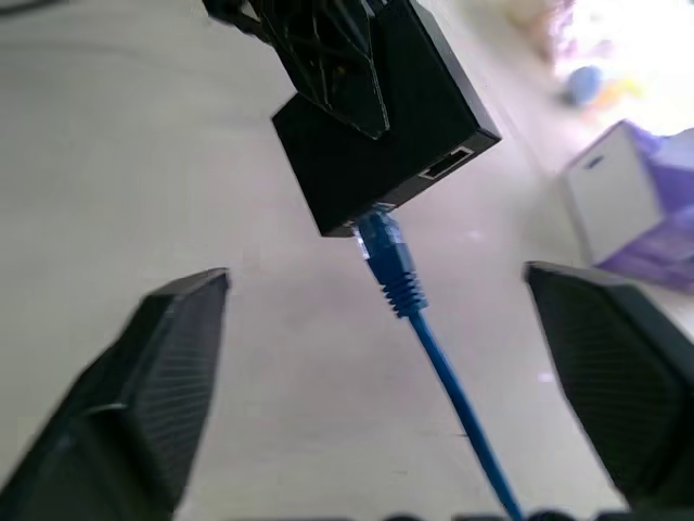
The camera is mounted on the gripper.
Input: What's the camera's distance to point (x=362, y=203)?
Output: About 13.7 cm
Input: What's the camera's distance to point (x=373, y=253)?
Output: About 13.5 cm
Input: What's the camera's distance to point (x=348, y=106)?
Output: About 13.2 cm
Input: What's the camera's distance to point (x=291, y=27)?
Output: About 13.1 cm
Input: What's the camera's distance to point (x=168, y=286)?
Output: About 8.6 cm
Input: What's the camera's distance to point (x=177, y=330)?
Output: About 7.1 cm
